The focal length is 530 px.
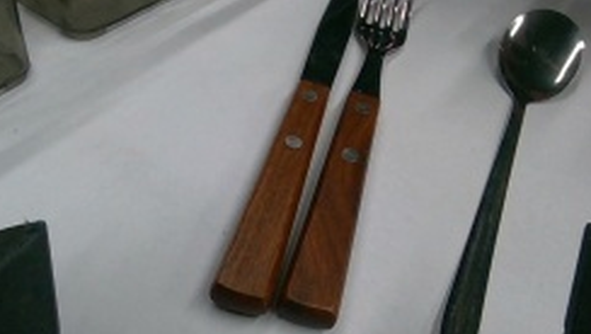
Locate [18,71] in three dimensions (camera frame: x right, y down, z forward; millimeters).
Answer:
(-99, -34, 183)

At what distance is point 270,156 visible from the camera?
0.555ft

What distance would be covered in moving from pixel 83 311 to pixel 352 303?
7.2 centimetres

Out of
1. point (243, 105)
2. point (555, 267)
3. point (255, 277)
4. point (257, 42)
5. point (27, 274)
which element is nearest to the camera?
point (27, 274)

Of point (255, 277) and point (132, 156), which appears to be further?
point (132, 156)

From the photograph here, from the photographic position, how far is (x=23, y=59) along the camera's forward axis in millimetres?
183

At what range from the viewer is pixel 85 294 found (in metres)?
0.13

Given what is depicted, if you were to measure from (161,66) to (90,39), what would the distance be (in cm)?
3.2

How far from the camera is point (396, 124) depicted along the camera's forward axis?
0.21 metres

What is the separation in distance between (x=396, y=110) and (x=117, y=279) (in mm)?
127

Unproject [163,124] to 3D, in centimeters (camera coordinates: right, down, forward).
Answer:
(-4.7, -1.5, 18.4)

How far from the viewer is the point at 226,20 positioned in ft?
0.78

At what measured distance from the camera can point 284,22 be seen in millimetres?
244

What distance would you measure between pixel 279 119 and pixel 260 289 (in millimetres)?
79

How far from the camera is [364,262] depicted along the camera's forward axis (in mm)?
157

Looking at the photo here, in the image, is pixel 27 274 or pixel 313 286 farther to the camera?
pixel 313 286

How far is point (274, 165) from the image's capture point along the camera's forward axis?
16.6 cm

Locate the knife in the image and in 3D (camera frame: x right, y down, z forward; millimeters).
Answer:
[296, 144], at (0, -7, 175)
